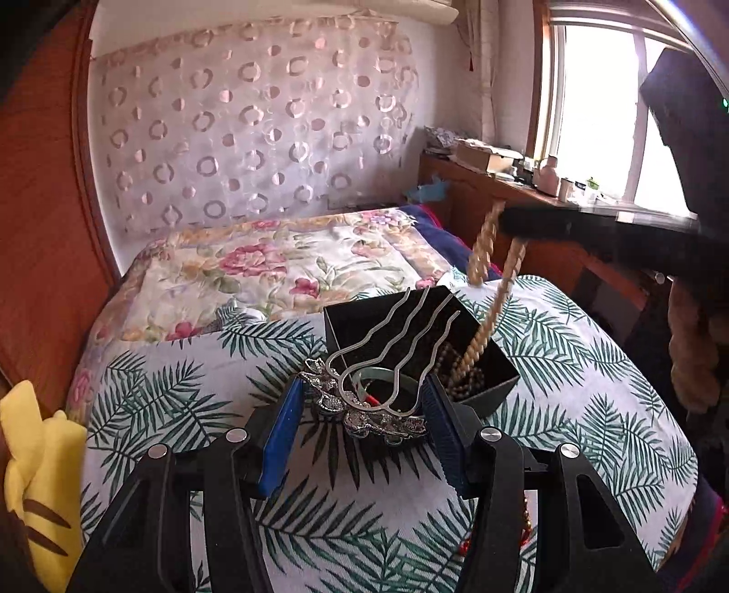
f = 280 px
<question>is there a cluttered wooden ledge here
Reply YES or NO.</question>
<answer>YES.</answer>
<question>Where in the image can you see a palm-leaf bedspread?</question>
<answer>(182, 388)</answer>
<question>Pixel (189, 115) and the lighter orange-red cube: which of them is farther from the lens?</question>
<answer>No lighter orange-red cube in this image.</answer>
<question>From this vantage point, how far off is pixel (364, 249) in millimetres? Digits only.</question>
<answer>1078</answer>
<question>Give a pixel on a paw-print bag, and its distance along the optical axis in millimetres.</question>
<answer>Not found.</answer>
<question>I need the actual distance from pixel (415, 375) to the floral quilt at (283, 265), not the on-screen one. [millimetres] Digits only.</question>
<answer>823</answer>
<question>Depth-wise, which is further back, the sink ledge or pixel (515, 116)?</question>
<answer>No sink ledge in this image.</answer>
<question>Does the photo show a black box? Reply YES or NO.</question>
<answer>YES.</answer>
